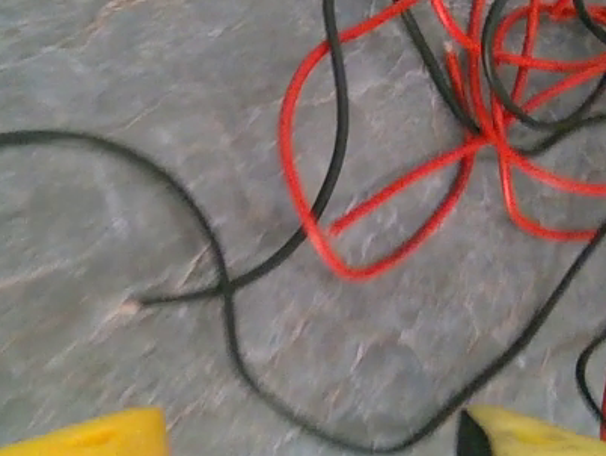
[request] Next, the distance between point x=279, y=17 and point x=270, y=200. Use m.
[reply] ~0.054 metres.
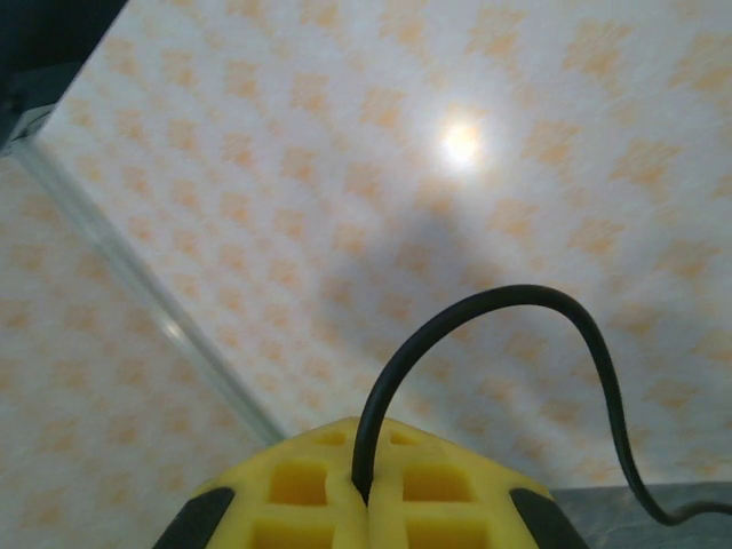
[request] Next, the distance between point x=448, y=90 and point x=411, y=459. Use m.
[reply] ~0.473 metres.
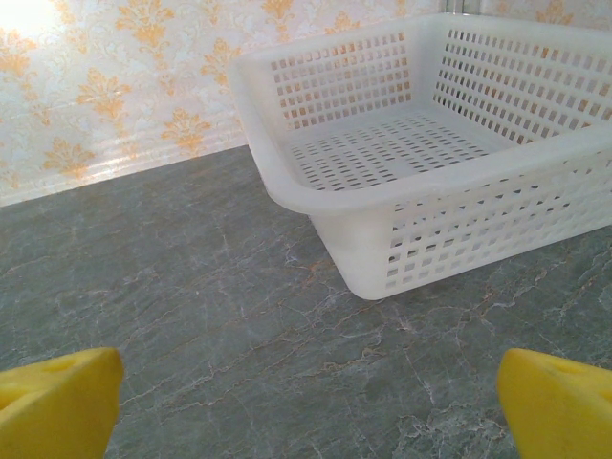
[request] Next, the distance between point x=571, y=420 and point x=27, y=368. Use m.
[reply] ~0.109 metres.
